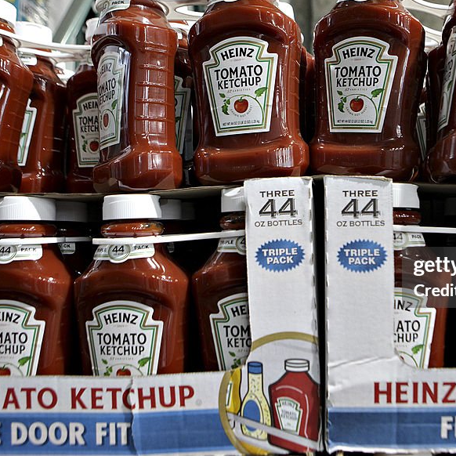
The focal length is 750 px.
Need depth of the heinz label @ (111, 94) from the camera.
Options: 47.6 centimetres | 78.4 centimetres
78.4 centimetres
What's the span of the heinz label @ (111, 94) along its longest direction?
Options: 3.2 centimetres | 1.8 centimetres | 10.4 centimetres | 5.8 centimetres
10.4 centimetres
